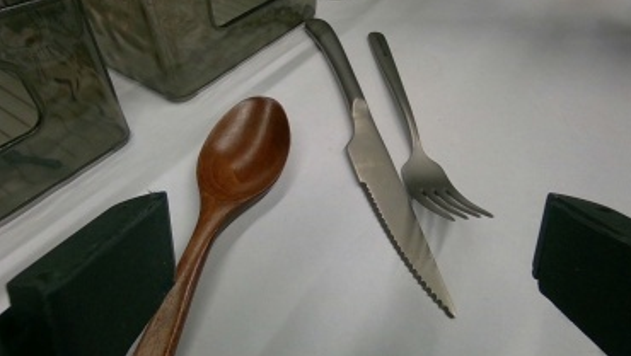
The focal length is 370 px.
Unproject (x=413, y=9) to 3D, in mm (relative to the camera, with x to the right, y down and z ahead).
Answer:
(85, -147, 320)

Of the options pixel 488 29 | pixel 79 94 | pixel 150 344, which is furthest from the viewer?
pixel 488 29

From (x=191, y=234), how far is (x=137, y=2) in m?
0.116

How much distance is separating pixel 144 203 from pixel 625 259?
90 mm

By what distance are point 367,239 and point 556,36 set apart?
267 mm

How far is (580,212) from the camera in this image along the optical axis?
7.1cm

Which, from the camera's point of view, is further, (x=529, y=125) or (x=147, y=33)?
(x=529, y=125)

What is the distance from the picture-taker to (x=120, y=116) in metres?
0.187

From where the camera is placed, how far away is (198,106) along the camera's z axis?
8.60 inches

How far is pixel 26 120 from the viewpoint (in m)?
0.201

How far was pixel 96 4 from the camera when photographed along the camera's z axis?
0.656 ft

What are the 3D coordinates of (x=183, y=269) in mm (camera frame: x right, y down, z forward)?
(-50, 35, 142)

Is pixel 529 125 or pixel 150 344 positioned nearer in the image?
pixel 150 344

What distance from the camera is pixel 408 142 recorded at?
20.8cm

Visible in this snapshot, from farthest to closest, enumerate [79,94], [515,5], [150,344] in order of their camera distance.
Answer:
[515,5]
[79,94]
[150,344]

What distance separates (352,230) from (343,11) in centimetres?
21.7

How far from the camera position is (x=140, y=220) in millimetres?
70

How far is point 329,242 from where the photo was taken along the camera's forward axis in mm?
163

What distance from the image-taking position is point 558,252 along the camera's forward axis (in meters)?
0.075

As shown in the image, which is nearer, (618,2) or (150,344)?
(150,344)

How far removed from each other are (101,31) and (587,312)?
0.253 meters

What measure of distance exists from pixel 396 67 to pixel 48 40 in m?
0.194

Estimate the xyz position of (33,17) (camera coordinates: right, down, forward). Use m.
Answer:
(-0.103, -0.058, 0.136)
